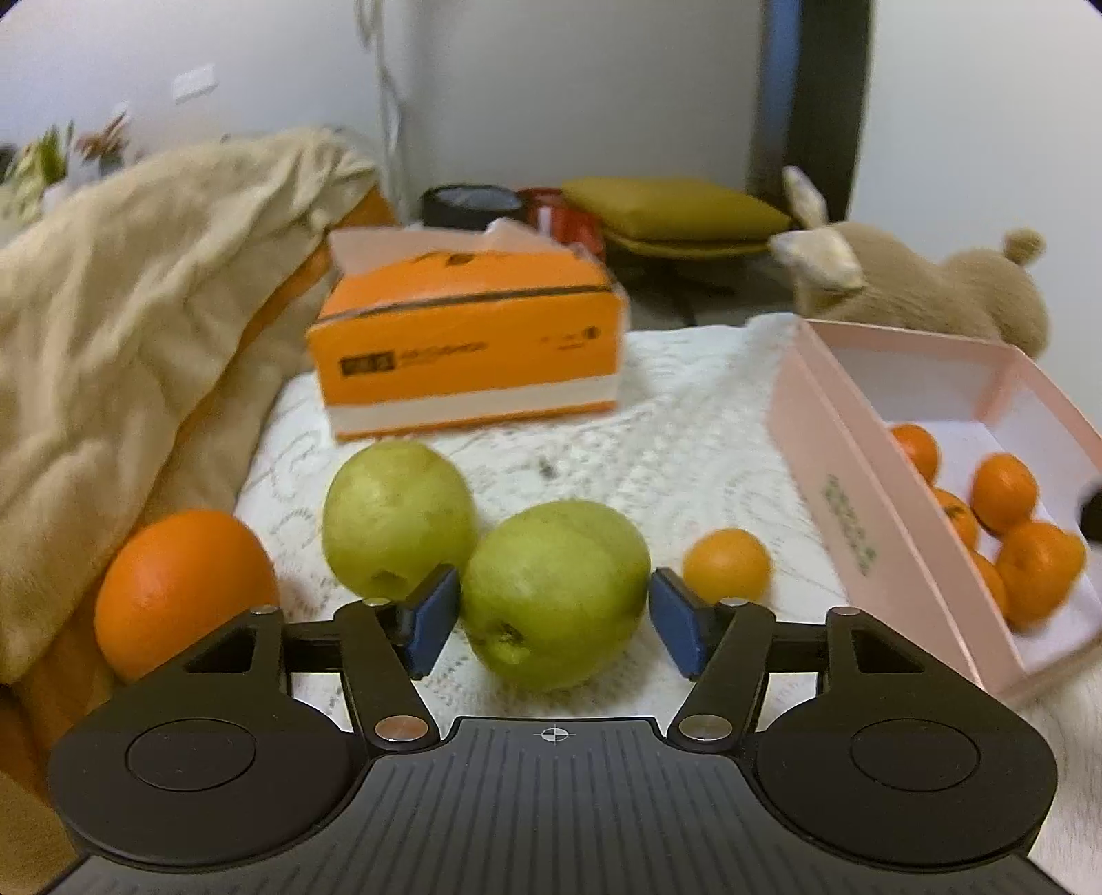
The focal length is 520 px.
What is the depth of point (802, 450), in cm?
22.9
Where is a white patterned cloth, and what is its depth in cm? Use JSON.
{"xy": [687, 458], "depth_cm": 25.1}
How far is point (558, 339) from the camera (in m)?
0.243
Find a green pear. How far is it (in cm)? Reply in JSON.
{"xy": [552, 601], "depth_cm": 12.4}
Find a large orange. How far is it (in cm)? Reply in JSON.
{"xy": [193, 570], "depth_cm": 13.5}
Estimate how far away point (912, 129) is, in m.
0.533
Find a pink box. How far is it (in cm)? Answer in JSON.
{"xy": [847, 380], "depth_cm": 19.2}
